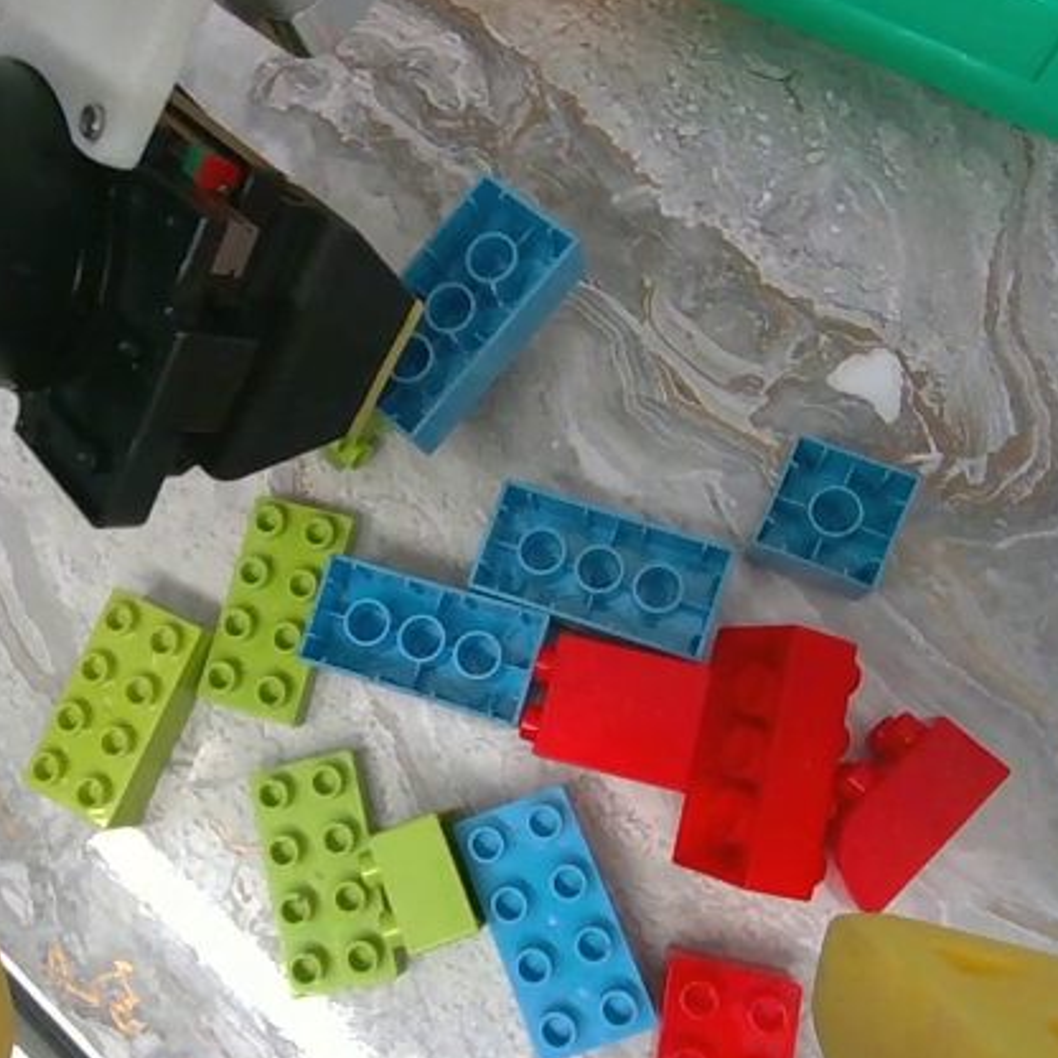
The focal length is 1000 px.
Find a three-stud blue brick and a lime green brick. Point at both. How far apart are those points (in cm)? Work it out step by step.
Three-stud blue brick: pixel (619, 576), depth ≈ 26.5 cm
Lime green brick: pixel (128, 698), depth ≈ 28.5 cm
Offset across the image ≈ 14.1 cm
Depth offset = 28.5 − 26.5 = 2.0 cm
Straight-line distance = √(offset across the image² + depth offset²) = √(14.1² + 2.0²) = 14.2 cm
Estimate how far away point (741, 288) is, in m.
0.291
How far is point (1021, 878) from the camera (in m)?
0.249
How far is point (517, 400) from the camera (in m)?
0.299
